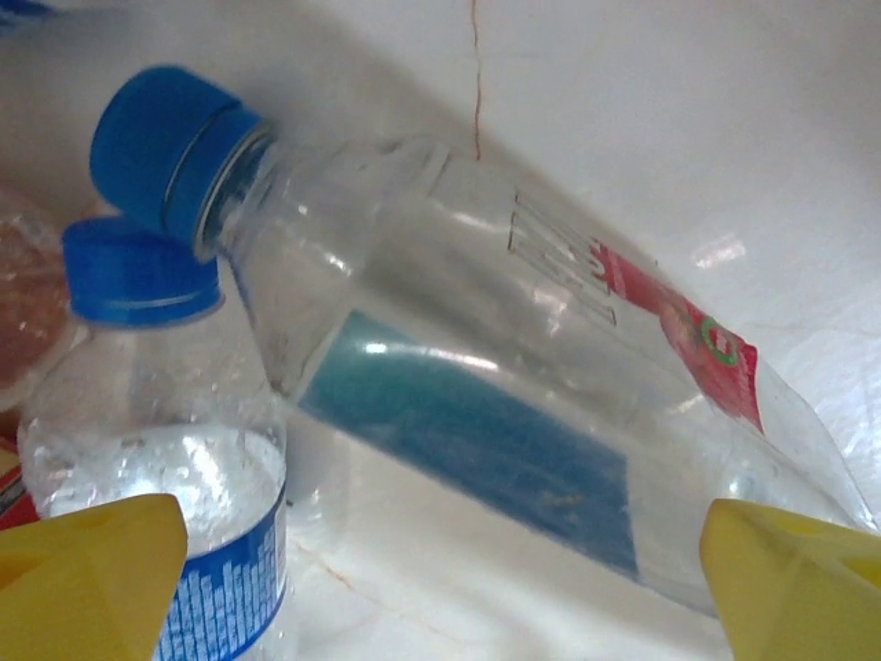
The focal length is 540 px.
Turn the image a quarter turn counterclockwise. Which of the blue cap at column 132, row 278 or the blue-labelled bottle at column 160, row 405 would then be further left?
the blue cap
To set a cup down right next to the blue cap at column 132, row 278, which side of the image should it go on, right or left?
left
